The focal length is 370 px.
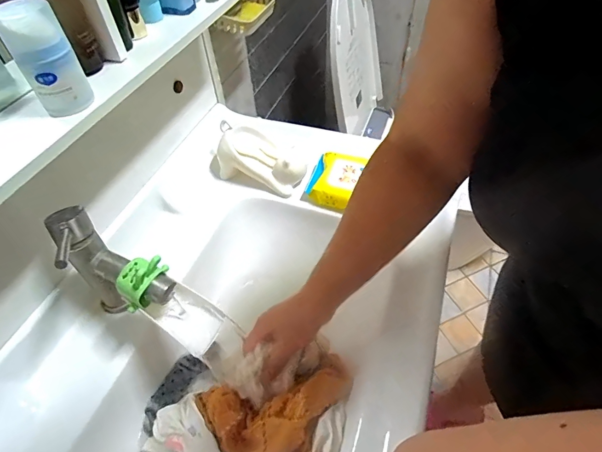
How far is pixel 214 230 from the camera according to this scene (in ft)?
1.955

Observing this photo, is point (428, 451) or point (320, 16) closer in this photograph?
point (428, 451)

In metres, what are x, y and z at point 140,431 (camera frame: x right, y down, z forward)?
(-0.211, 0.266, 0.489)

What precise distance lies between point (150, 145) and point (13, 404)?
0.376 meters

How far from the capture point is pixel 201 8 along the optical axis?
0.486 metres

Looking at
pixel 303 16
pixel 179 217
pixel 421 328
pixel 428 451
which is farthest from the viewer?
pixel 303 16

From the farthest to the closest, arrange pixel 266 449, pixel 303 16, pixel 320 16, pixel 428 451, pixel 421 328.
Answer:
pixel 320 16 > pixel 303 16 > pixel 421 328 > pixel 266 449 > pixel 428 451

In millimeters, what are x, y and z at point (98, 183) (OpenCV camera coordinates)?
(-274, -58, 478)

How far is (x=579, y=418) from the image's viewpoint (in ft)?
0.783

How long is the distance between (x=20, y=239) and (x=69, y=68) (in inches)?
8.48

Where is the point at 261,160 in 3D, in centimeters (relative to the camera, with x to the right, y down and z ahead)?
(-6.9, -11.5, 62.8)

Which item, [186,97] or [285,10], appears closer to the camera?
[186,97]

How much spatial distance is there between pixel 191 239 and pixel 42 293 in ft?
0.682

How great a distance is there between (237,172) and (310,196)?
14.3cm

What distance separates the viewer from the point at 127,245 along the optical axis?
529mm

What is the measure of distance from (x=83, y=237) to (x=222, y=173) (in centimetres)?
29.3

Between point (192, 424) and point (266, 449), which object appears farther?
point (192, 424)

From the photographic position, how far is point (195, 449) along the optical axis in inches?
17.76

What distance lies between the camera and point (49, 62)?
0.967 ft

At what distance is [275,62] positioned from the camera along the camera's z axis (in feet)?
3.100

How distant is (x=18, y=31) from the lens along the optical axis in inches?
10.70

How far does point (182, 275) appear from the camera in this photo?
1.795 feet

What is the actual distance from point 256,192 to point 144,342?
0.288 meters
